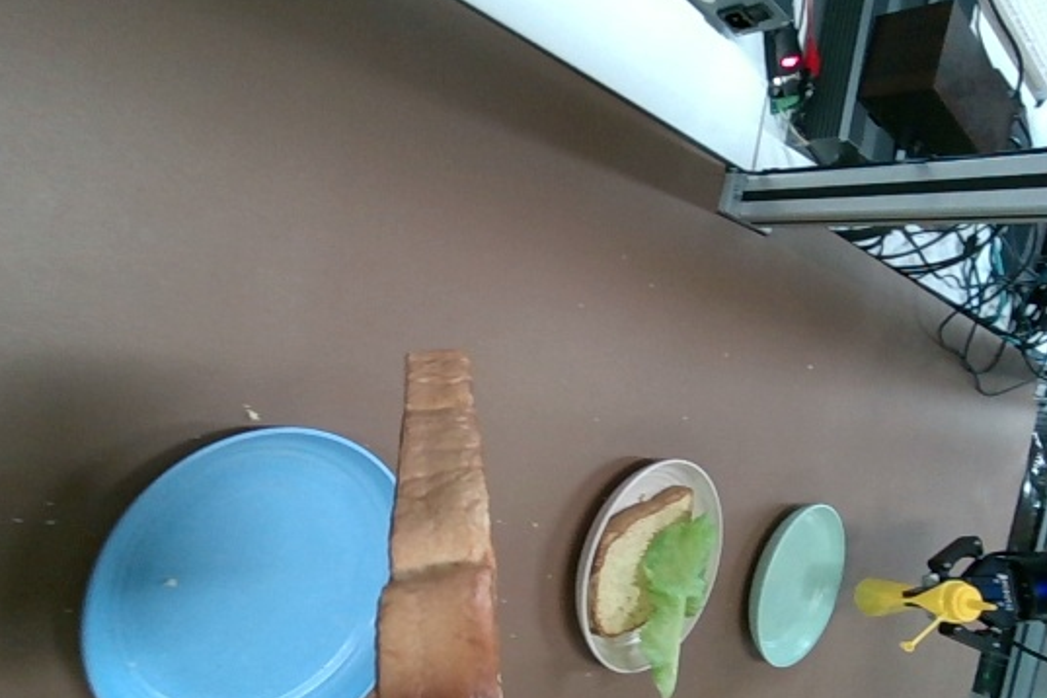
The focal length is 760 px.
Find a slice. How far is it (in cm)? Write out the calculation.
Location: (443, 583)
Edges: (390, 567), (496, 567)
Size in the image = 496 - 390 = 106 px
Physical size ≈ 1.9 cm
Distance = focal length × physical size / size in the image = 760 × 1.9 / 106 = 13.6 cm
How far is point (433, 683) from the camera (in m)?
0.118
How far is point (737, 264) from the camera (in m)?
0.712
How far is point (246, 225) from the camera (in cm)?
40.2
